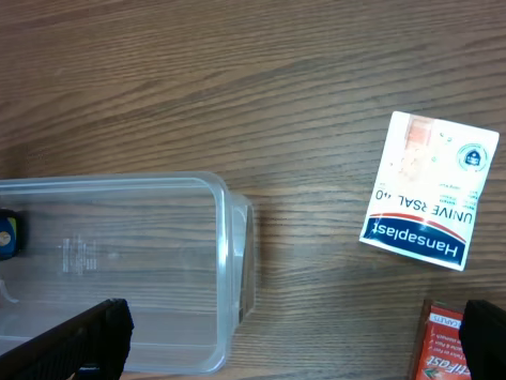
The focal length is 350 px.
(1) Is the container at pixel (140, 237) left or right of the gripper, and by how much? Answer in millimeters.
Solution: left by 153 millimeters
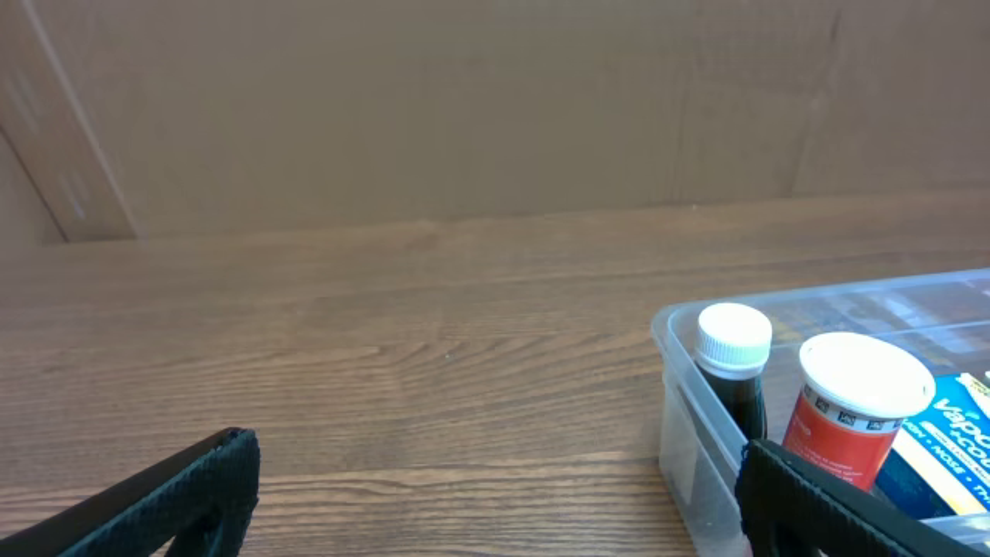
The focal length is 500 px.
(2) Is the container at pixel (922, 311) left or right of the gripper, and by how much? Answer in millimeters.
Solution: right by 225 millimeters
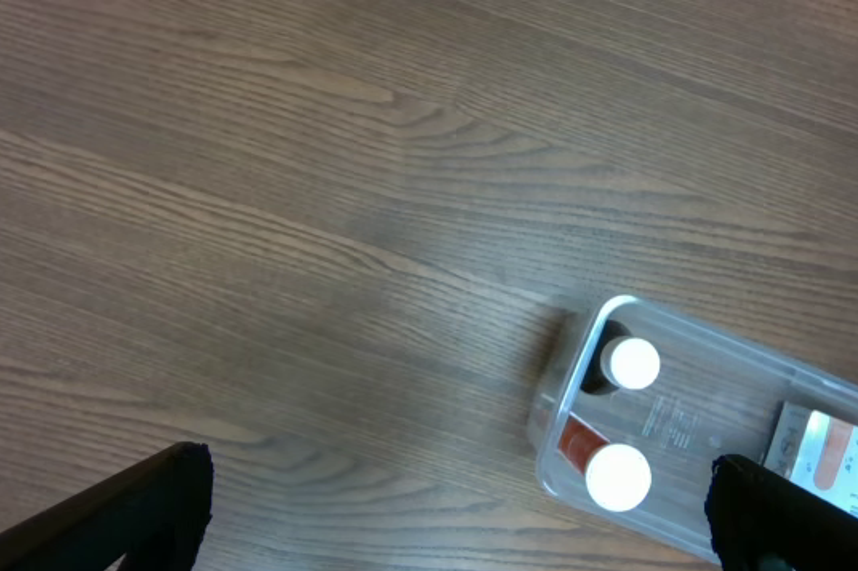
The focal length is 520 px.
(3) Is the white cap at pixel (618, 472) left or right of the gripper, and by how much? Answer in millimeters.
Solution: right by 83 millimeters
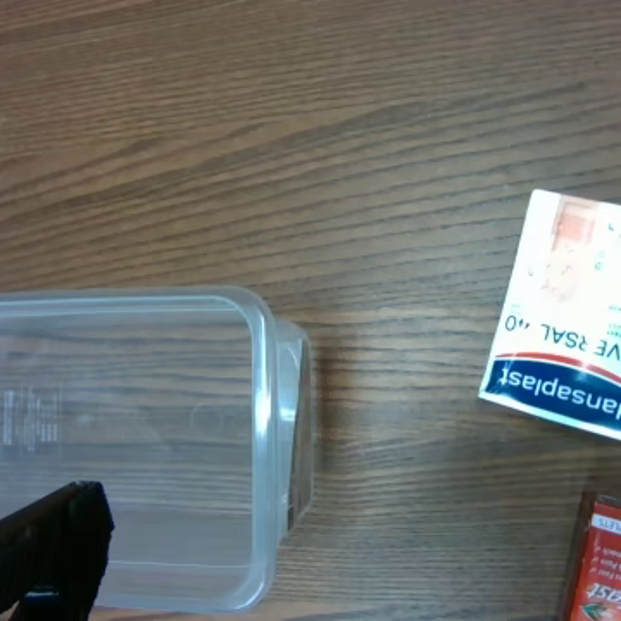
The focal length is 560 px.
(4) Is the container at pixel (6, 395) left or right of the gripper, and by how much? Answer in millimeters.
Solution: left by 240 millimeters
